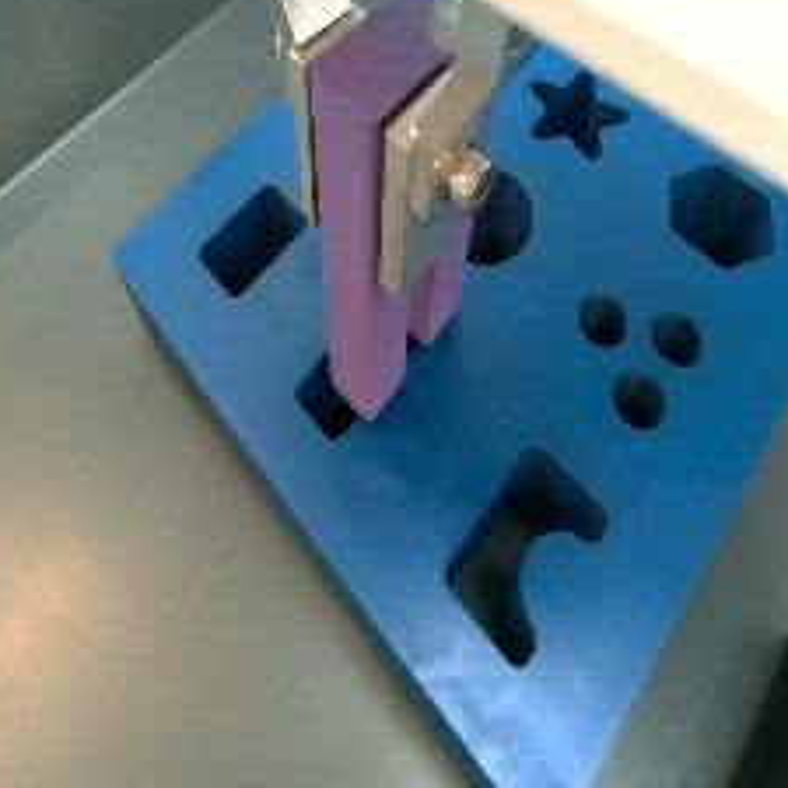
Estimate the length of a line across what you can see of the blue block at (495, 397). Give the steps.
Physical size ≈ 21.8 cm
Edges: (300, 535), (781, 196)
Size in the image = √((781 − 300)² + (535 − 196)²) = 588 px
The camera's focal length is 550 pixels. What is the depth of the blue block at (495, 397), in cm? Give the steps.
Distance from the camera = focal length × physical size / size in the image = 550 × 21.8 / 588 = 20.4 cm
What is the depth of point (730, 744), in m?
0.190
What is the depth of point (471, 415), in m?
0.195
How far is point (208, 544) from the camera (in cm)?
23.3
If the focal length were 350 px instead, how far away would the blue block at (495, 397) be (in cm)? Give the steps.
Distance from the camera = focal length × physical size / size in the image = 350 × 21.8 / 588 = 13.0 cm
